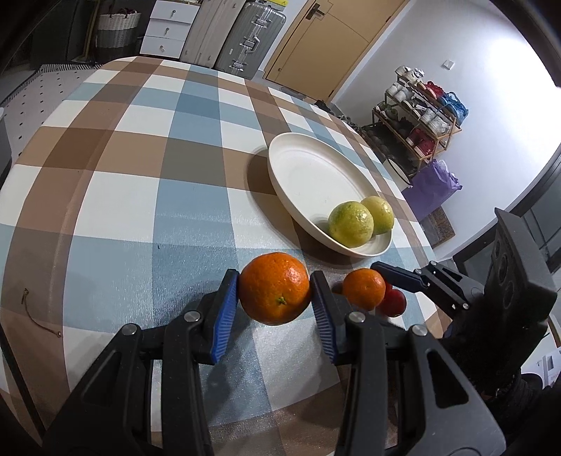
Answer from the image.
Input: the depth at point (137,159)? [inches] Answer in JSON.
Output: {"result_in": 7}
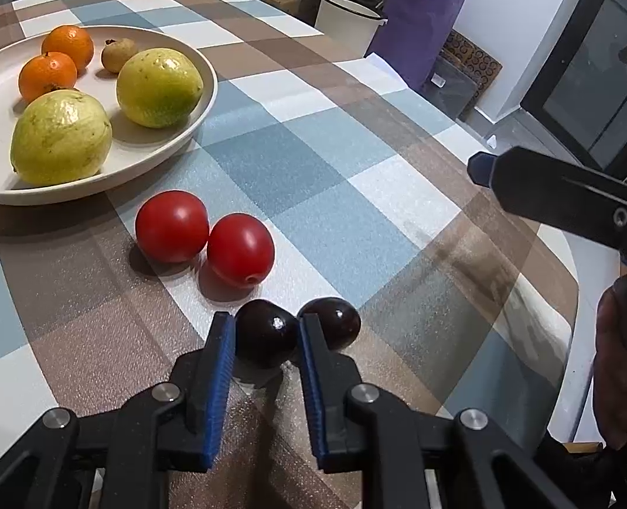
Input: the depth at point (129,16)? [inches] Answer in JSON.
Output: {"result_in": 11}
